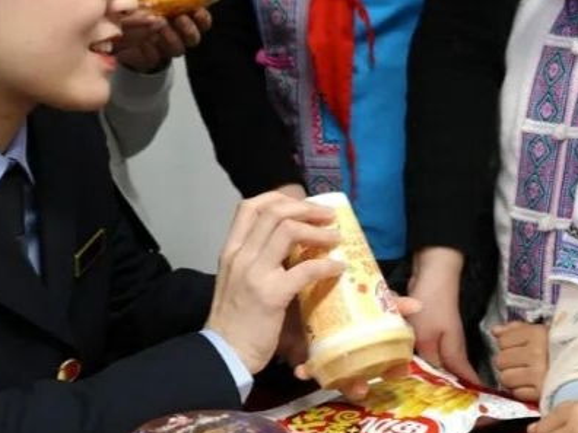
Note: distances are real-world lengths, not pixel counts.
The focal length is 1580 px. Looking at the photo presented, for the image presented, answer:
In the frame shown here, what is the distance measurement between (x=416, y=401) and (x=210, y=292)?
324mm

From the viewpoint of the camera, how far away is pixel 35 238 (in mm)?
1551

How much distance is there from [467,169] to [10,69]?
584 millimetres

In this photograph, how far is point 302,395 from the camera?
1.54 m

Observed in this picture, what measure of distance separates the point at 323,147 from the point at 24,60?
719mm

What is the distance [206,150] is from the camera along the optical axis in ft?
9.35

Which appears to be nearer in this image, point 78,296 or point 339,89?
point 78,296

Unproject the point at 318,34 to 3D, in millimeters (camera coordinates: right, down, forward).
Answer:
(39, -238, 2053)

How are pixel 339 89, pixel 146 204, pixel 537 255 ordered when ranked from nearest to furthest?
pixel 537 255, pixel 339 89, pixel 146 204

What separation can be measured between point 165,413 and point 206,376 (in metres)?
0.05

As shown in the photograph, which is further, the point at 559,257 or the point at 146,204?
the point at 146,204

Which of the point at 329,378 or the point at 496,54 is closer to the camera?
the point at 329,378

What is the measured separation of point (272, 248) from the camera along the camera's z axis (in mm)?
1381

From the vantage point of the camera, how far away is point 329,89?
2082 millimetres

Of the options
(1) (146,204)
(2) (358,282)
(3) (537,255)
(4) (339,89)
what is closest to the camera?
(2) (358,282)

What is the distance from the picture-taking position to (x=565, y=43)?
5.71 ft

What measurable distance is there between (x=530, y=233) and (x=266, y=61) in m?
0.51

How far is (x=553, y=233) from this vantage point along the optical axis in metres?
1.73

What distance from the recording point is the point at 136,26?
1.94 meters

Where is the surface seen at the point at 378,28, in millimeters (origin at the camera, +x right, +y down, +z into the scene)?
(117, -247, 2061)

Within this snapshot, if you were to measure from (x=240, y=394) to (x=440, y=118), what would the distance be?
1.91ft

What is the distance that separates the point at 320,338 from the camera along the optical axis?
135 centimetres

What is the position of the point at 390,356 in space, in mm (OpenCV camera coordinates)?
(86, 119, 1346)
